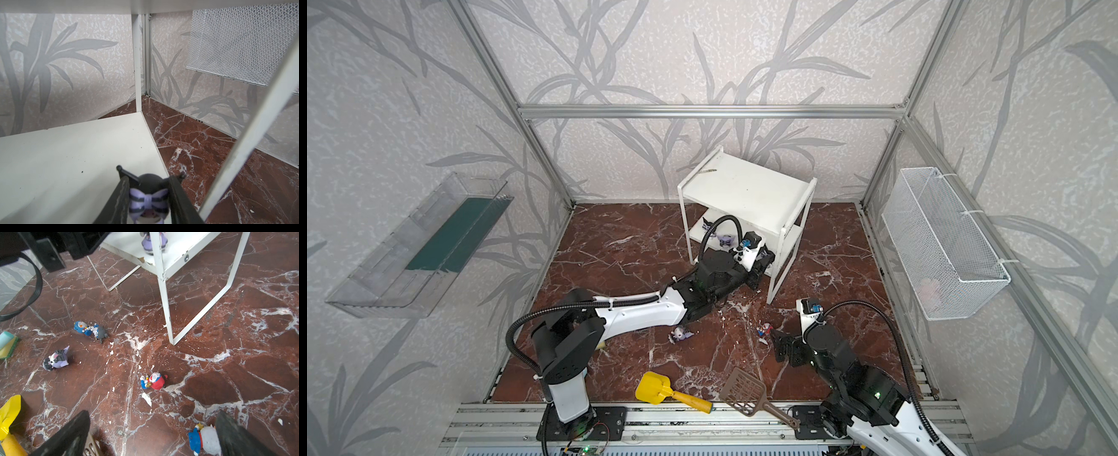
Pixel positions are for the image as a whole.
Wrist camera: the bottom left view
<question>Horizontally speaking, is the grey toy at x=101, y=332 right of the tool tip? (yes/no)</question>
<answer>no</answer>
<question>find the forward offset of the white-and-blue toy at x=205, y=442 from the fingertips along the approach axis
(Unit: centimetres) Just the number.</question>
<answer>3.6</answer>
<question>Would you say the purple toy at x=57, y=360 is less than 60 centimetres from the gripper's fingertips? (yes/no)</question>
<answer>yes</answer>
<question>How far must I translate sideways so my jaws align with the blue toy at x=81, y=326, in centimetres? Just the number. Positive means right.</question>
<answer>-18.0</answer>
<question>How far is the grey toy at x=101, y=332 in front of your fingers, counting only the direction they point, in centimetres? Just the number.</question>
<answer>23.2</answer>
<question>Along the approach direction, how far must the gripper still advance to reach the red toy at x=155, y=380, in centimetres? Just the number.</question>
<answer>11.1</answer>
